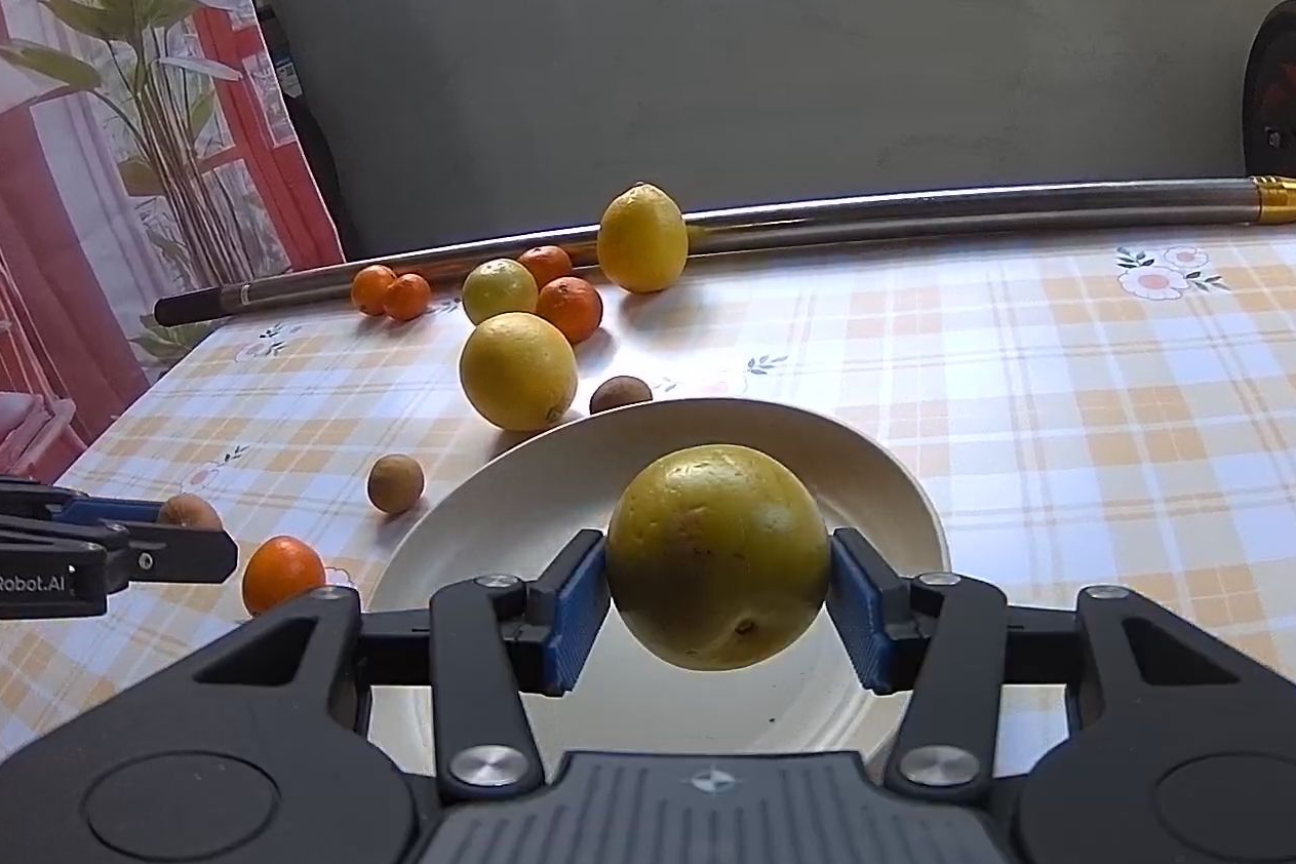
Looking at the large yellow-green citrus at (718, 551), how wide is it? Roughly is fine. 4 centimetres
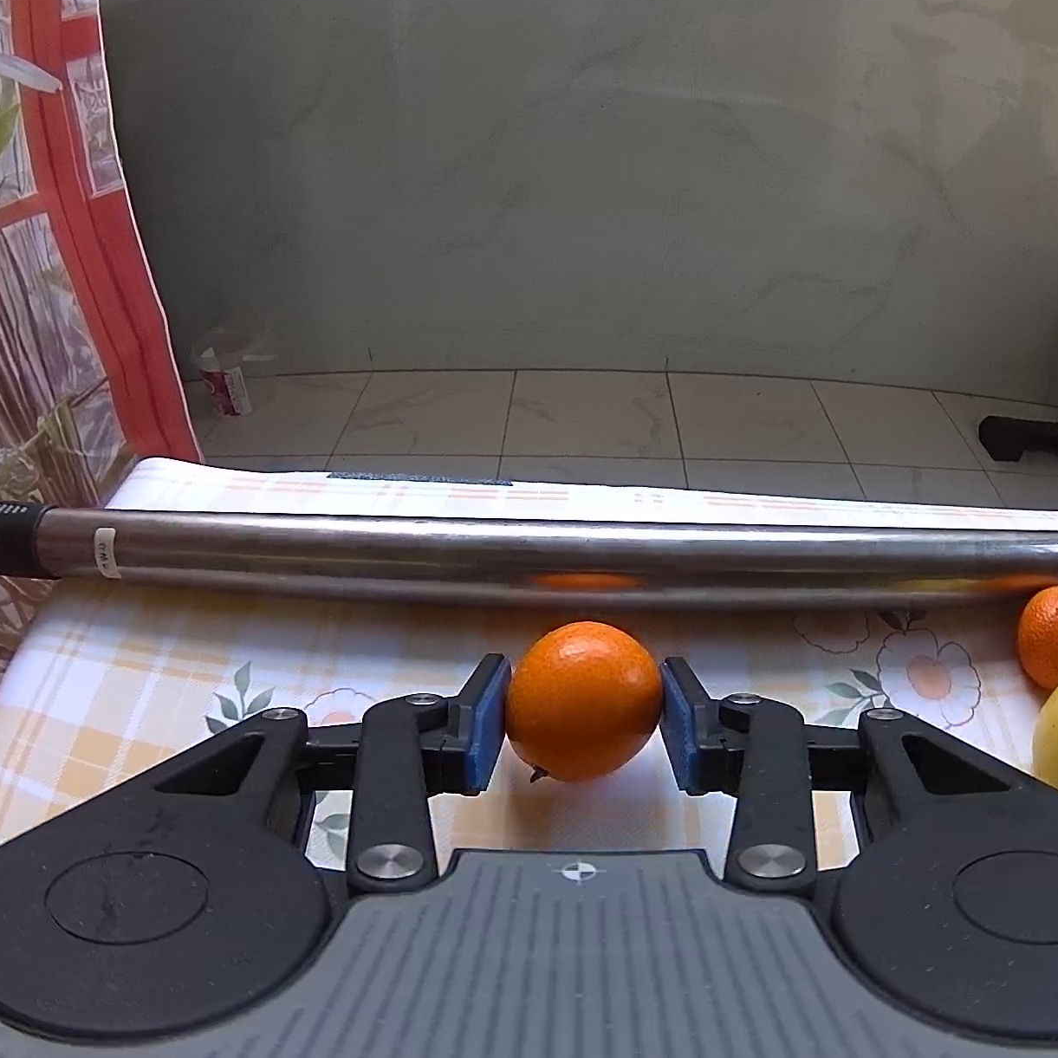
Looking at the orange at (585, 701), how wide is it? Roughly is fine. 3 centimetres
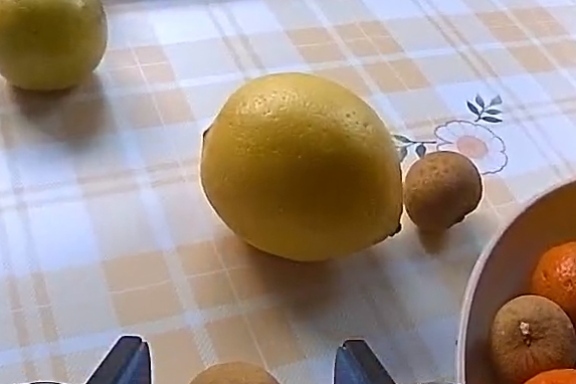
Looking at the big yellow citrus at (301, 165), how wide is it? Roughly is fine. 6 centimetres
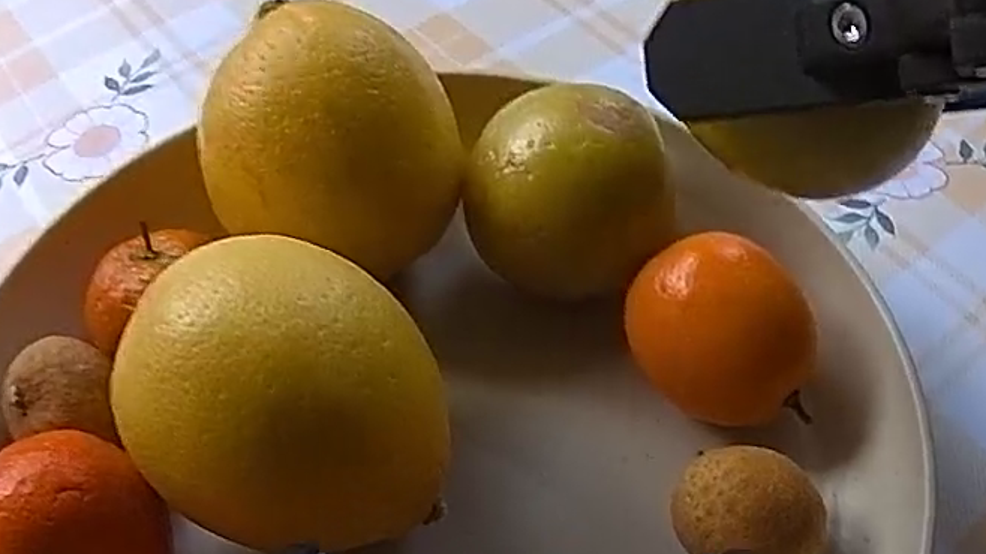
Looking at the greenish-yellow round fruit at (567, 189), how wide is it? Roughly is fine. 4 centimetres
